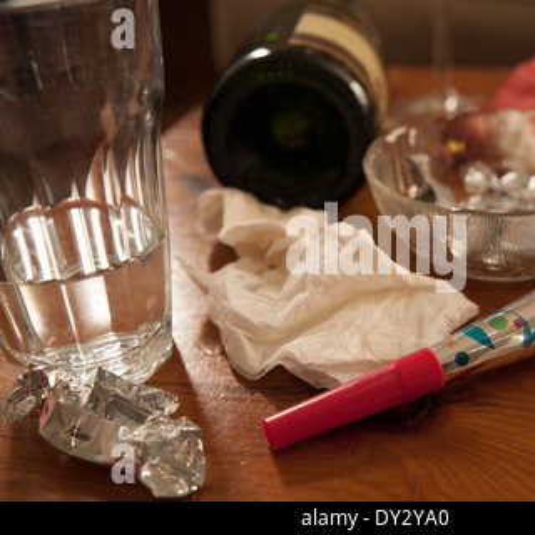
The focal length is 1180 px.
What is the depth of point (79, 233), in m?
0.371
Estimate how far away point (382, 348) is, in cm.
38.5
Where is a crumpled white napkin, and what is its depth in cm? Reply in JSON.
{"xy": [313, 301], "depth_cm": 39.8}
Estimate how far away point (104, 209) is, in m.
0.374
